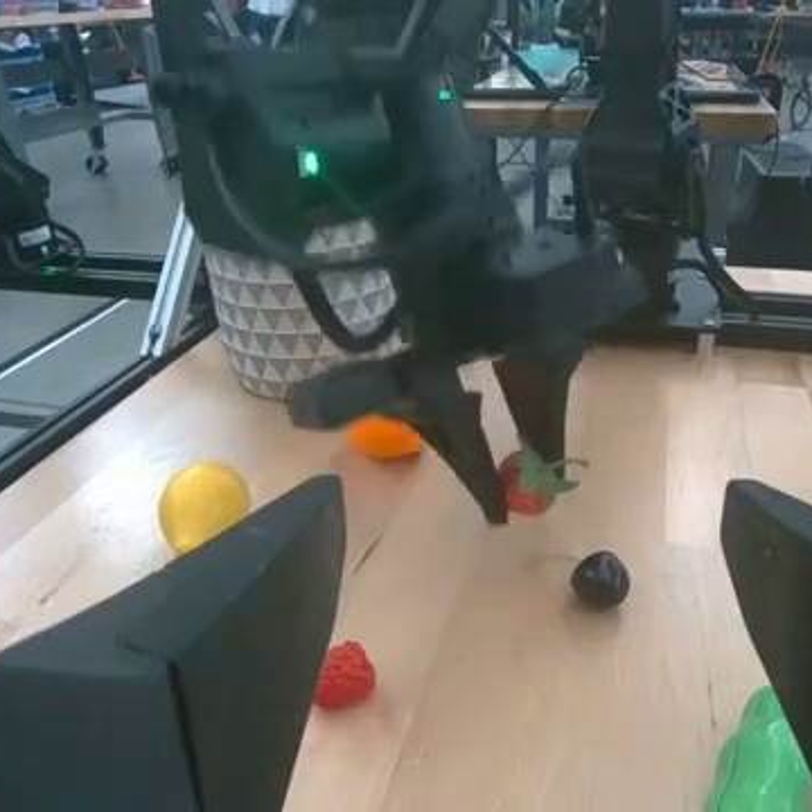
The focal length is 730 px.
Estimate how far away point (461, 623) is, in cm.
32.7
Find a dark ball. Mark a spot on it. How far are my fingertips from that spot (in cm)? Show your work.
Where the fingertips would meet: at (542, 526), depth ≈ 10.9 cm
Dark ball: at (601, 576), depth ≈ 32.6 cm
Forward = object depth − fingertip depth = 32.6 − 10.9 = 21.7 cm
Right of the fingertips ≈ 4.7 cm
Down from the fingertips ≈ 5.9 cm
Straight-line distance = √(forward² + right² + down²) = √(21.7² + 4.7² + 5.9²) = 23.0 cm
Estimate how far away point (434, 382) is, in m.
0.312
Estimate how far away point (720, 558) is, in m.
0.360
